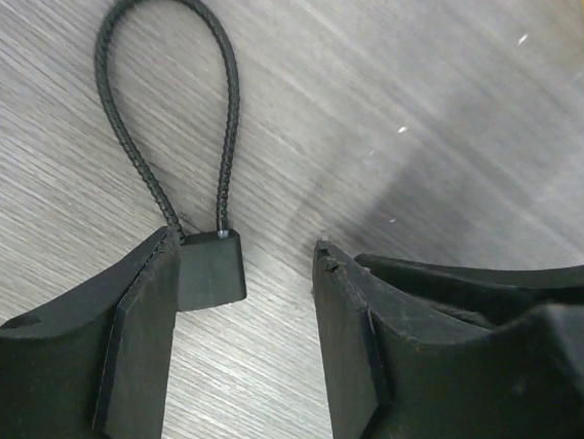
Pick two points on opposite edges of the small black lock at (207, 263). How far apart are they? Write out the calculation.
Actual span: about 3.4 cm
Endpoints: (204, 232), (213, 307)
Span in pixels = sqrt((213 - 204)^2 + (307 - 232)^2) = 76 px
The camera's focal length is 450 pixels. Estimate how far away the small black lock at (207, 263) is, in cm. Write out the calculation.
Depth = focal length * actual span / span in pixels = 450 * 3.4 / 76 = 20.1 cm
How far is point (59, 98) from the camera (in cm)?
19.3
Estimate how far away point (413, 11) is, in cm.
20.5
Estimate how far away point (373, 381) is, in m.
0.068
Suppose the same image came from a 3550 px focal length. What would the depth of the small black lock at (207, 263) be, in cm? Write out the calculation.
Depth = focal length * actual span / span in pixels = 3550 * 3.4 / 76 = 158.8 cm
